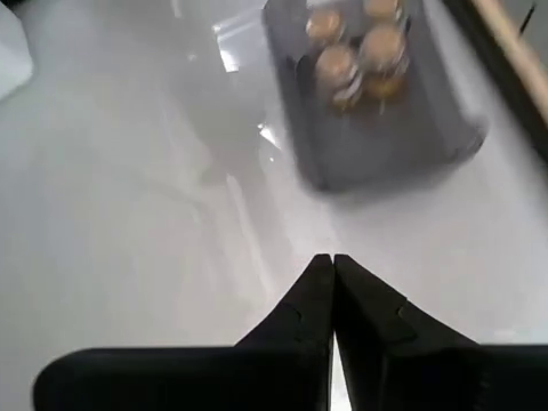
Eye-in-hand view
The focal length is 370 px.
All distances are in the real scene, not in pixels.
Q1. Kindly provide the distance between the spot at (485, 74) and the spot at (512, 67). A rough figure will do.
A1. 1 inch

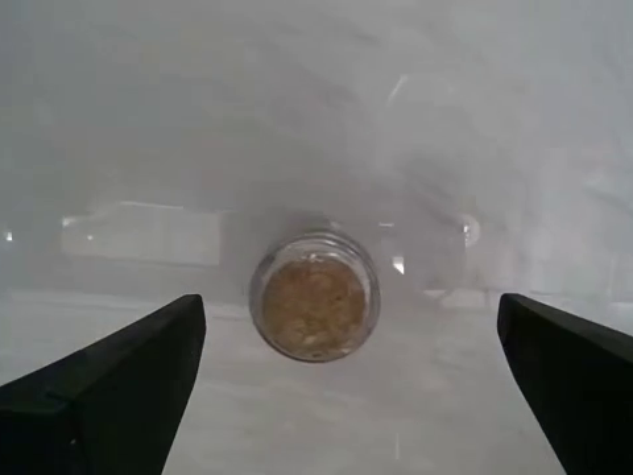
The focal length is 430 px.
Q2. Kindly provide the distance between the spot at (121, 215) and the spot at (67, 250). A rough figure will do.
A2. 1 inch

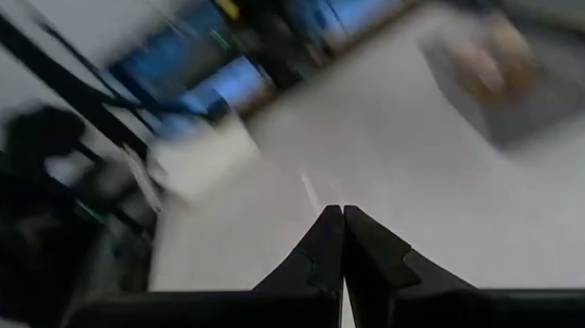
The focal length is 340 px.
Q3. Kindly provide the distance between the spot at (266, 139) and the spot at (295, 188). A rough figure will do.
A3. 7 inches

